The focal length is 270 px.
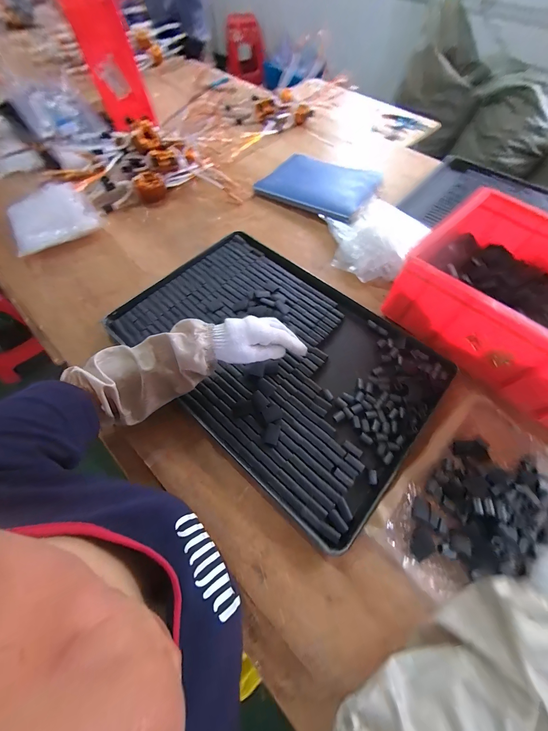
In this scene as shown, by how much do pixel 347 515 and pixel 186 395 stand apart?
1.026 feet

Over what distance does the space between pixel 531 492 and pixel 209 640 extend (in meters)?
0.48

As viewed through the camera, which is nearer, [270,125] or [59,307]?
[59,307]

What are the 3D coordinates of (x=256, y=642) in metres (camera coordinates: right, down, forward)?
(-0.022, 0.356, 0.343)

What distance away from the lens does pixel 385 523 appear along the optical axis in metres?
0.38

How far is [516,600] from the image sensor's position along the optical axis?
28.2 cm

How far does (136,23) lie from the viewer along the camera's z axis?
130.0 cm

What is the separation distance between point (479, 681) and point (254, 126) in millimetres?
1401

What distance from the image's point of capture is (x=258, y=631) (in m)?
0.35

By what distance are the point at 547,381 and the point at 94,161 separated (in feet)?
3.80

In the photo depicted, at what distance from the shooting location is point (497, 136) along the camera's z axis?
1.55 metres

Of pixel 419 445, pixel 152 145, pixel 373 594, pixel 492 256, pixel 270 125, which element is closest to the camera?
pixel 373 594

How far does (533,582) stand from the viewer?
0.961ft

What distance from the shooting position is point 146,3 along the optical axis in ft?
4.27

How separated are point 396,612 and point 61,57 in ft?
7.23

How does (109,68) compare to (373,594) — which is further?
(109,68)

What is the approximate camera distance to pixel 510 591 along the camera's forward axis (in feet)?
0.96

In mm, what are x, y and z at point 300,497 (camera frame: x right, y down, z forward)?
(40, 197, 399)

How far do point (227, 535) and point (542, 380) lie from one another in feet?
1.78

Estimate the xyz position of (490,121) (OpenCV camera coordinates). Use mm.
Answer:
(1246, -1401, 1534)

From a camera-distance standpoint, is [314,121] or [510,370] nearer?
[510,370]

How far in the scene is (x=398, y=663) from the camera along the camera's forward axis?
277mm

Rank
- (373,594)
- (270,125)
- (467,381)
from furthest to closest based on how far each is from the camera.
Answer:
1. (270,125)
2. (467,381)
3. (373,594)
